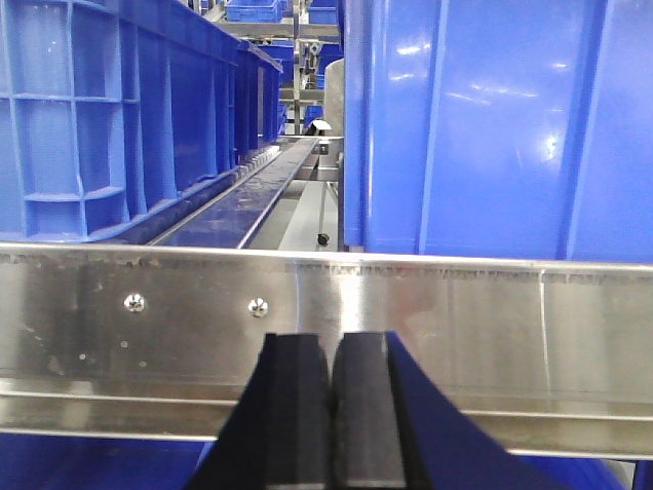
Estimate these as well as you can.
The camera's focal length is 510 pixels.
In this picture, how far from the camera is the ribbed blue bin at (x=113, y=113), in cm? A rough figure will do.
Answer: 30 cm, roughly.
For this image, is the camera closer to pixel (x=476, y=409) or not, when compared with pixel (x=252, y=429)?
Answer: no
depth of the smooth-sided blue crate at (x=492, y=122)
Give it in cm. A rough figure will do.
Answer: I'd say 24 cm.
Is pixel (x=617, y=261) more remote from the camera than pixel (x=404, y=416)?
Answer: yes
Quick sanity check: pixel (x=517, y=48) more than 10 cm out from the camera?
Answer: yes
